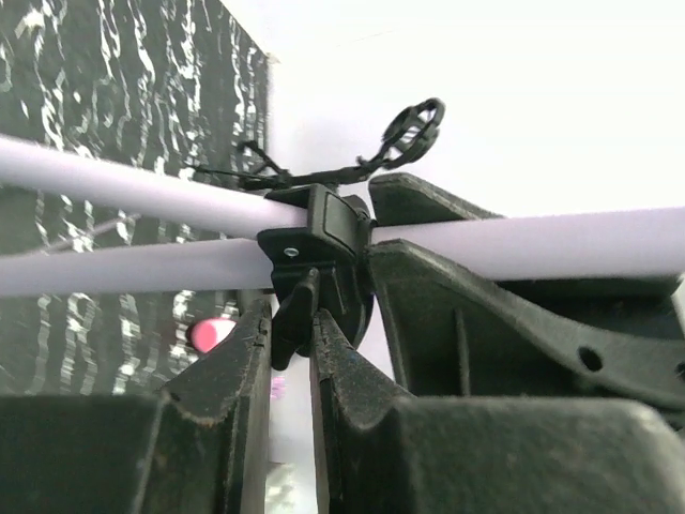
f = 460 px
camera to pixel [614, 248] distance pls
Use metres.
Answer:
0.133 metres.
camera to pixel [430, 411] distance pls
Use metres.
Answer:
0.034 metres.
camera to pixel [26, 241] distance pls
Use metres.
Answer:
0.330 metres.
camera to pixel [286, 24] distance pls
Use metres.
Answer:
0.759 metres.
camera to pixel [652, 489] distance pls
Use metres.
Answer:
0.031 metres.
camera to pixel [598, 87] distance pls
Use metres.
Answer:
0.718 metres.
